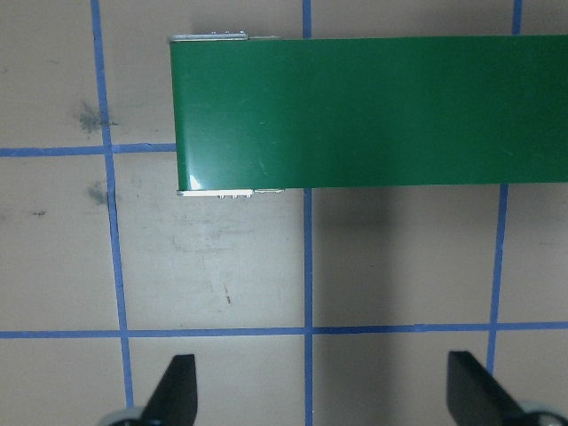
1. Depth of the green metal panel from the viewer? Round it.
42cm.
